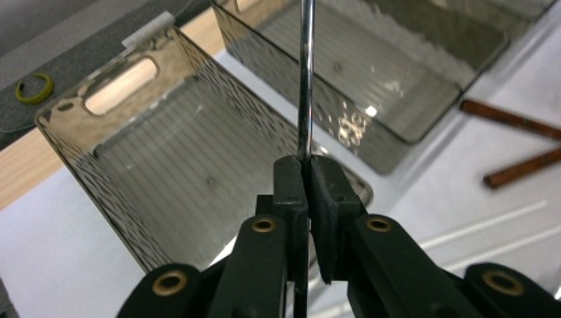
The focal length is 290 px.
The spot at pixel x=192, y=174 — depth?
Approx. 303 mm.
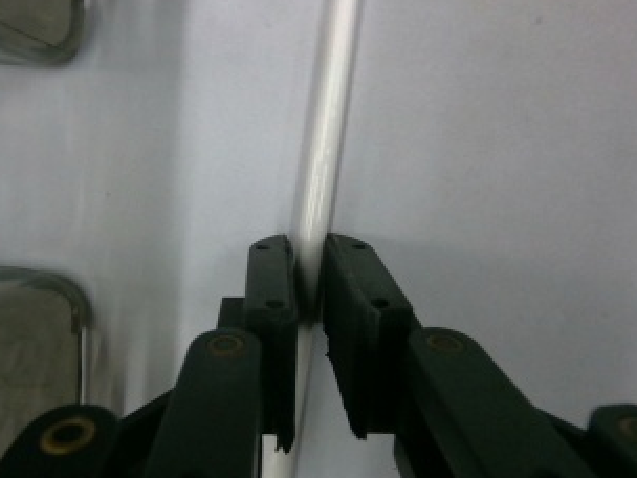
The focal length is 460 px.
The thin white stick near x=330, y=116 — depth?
Approx. 104 mm.
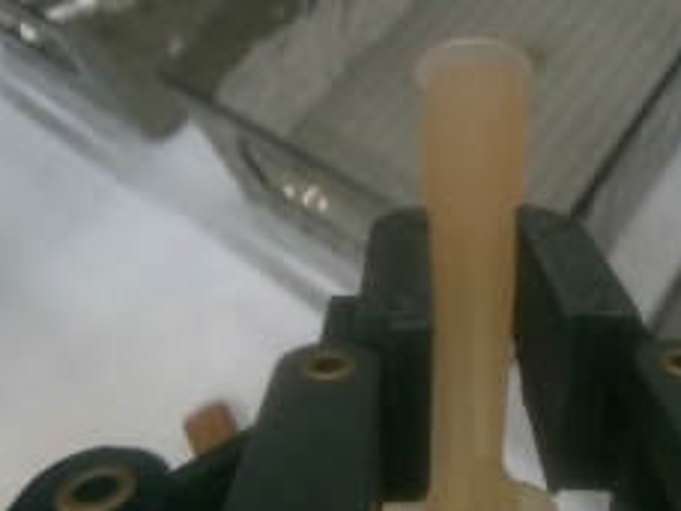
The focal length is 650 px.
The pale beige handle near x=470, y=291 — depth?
Approx. 84 mm.
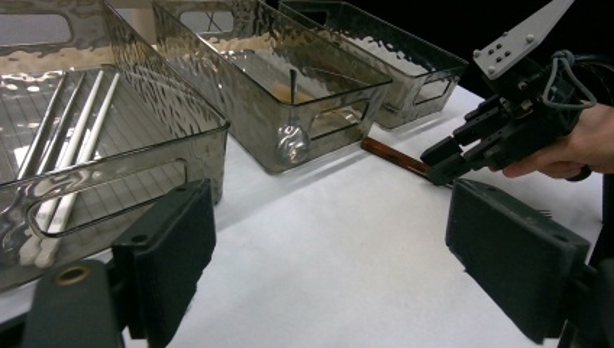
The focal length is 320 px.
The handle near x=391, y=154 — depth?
Approx. 353 mm.
